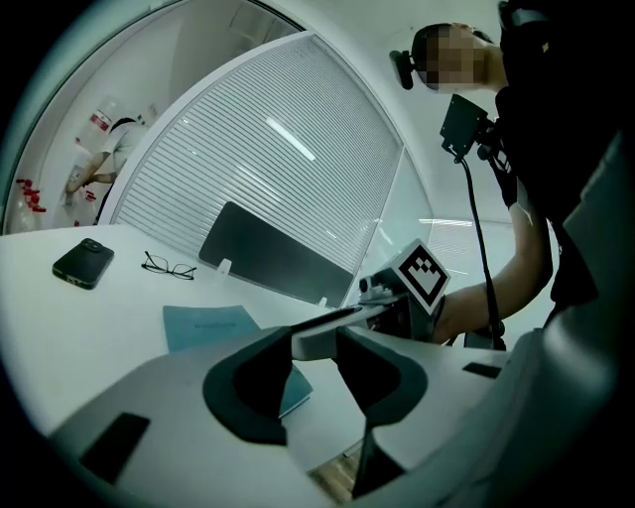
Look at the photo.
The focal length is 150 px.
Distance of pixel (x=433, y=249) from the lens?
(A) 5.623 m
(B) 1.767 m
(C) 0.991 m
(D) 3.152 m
(B) 1.767 m

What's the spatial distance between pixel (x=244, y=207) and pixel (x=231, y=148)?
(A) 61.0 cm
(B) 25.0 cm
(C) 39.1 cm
(B) 25.0 cm

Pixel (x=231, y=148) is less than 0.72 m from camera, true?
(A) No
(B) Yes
(B) Yes

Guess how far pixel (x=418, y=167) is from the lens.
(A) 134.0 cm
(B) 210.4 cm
(A) 134.0 cm

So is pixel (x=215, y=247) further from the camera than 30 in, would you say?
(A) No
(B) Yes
(A) No

